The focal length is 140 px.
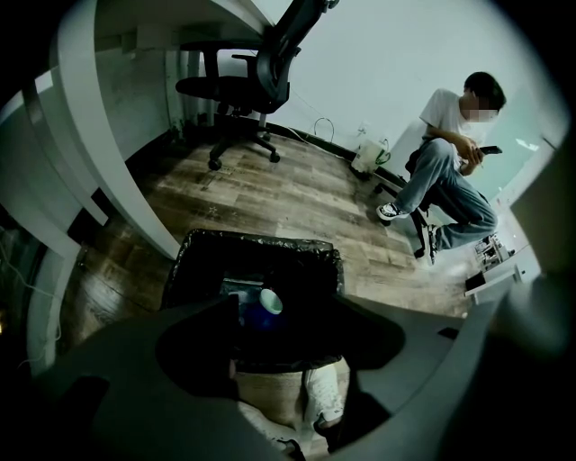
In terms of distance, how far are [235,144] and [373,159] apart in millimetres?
1122

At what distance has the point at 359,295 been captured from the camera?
0.515 m

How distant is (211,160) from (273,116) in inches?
31.88

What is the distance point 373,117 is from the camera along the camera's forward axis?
0.902m

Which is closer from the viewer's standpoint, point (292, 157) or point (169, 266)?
point (169, 266)

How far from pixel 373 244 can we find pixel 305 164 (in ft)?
2.425

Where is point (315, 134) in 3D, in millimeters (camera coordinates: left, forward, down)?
(-261, 1144, -919)

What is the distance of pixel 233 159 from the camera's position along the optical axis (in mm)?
785

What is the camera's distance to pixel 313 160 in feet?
3.436

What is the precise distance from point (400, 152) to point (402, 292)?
55.66 inches

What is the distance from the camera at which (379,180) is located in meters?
1.292

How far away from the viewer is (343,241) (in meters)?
0.661

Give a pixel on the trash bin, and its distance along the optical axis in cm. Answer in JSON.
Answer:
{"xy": [256, 240], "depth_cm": 21.1}

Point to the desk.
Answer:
(99, 153)

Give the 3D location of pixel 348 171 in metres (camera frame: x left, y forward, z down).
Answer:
(-0.554, 1.135, -0.536)

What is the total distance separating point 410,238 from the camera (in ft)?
2.946

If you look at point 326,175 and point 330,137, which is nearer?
point 326,175

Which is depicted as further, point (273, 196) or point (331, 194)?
point (331, 194)

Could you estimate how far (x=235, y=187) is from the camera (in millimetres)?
662
